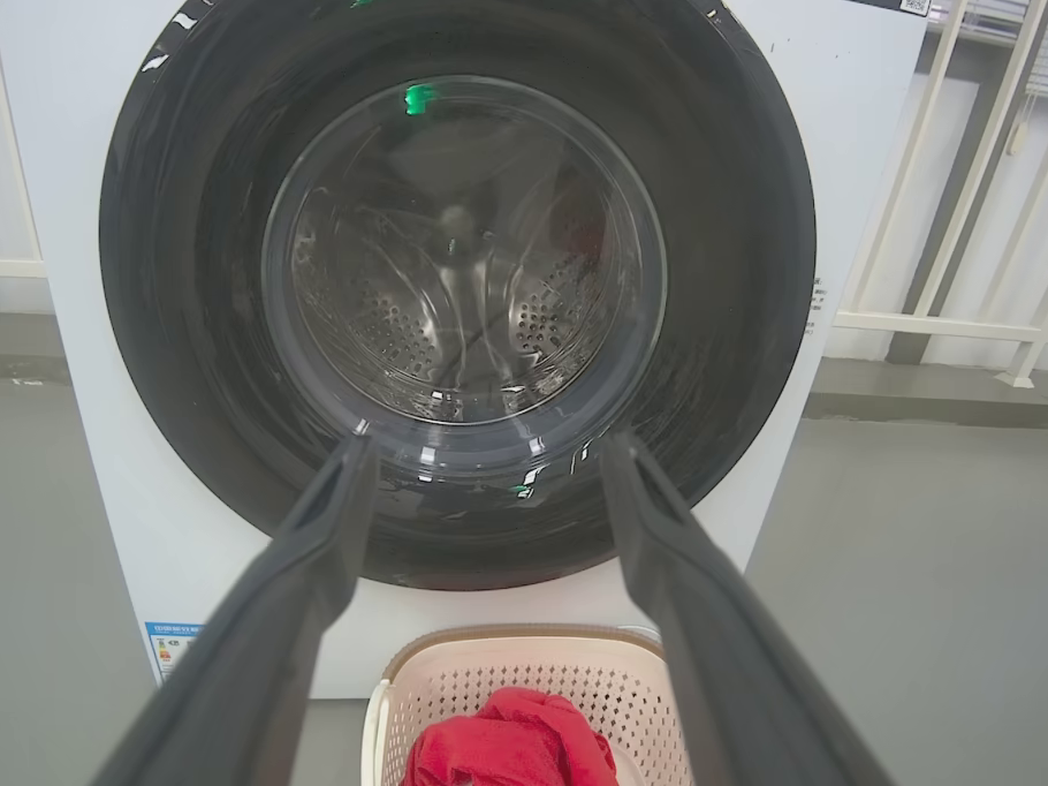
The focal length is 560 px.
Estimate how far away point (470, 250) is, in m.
0.45
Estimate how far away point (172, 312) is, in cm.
38.9
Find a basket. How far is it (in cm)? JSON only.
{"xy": [598, 666], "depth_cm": 58.8}
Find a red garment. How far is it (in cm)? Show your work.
Location: (526, 743)
Edge pixels: (419, 737), (602, 737)
Size in the image = 602 - 419 = 183 px
Actual size ≈ 16.4 cm
Depth = focal length * actual size / size in the image = 560 * 16.4 / 183 = 50.2 cm
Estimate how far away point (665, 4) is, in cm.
31.7
